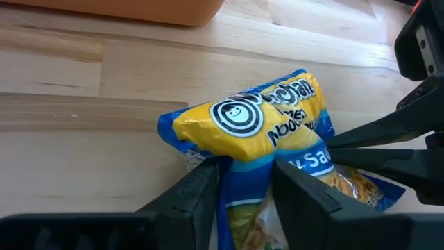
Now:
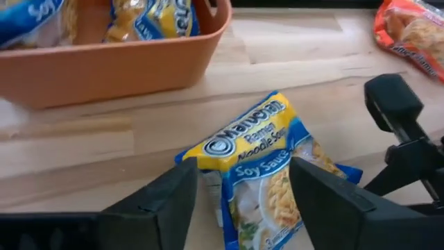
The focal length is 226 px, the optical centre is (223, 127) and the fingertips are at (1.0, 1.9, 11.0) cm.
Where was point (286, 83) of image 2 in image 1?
[310, 56]
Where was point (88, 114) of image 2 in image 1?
[35, 27]
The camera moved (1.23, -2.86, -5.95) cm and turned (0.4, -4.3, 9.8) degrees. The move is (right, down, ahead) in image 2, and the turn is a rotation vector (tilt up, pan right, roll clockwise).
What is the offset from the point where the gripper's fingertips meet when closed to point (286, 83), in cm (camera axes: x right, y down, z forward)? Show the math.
Same point in image 1: (310, 56)
Lens distortion: small
Corrected for the turn = (310, 56) rotated by (-0.4, 4.3, -9.8) degrees = (316, 40)
Parallax in y = 40 − 83 = -43 px
Pixels from centre = 40 − 127 = -87 px
Depth = (focal length × move down − pixels from centre × move ahead) ÷ parallax = (226 × (-2.86) − (-87) × (-5.95)) ÷ (-43) = (-646.36 − 517.65) ÷ (-43) = -1164.01 ÷ (-43) = 27.1 cm
Right of the camera = (x − centre x) × depth ÷ focal length = (286 − 223) × 27.1 ÷ 226 = 7.6 cm
Down from the camera = (y − centre y) × depth ÷ focal length = (83 − 127) × 27.1 ÷ 226 = -5.3 cm
Offset = (right, down, depth) − fingertips = (7.6, -5.3, 27.1) − (1.0, 1.9, 11.0) = (6.6, -7.2, 16.1) cm
Between the fingers? no
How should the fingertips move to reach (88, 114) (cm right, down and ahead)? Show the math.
Same point in image 1: (35, 27)
Lens distortion: small
Corrected for the turn = (35, 27) rotated by (-0.4, 4.3, -9.8) degrees = (50, 65)
Parallax in y = 65 − 114 = -49 px
Pixels from centre = 65 − 127 = -62 px
Depth = (focal length × move down − pixels from centre × move ahead) ÷ parallax = (226 × (-2.86) − (-62) × (-5.95)) ÷ (-49) = (-646.36 − 368.9) ÷ (-49) = -1015.26 ÷ (-49) = 20.7 cm
Right of the camera ≈ -12.5 cm
Down from the camera ≈ -1.1 cm
Offset = (right, down, depth) − fingertips = (-12.5, -1.1, 20.7) − (1.0, 1.9, 11.0) = (-13.5, -3.0, 9.7) cm
Between the fingers? no
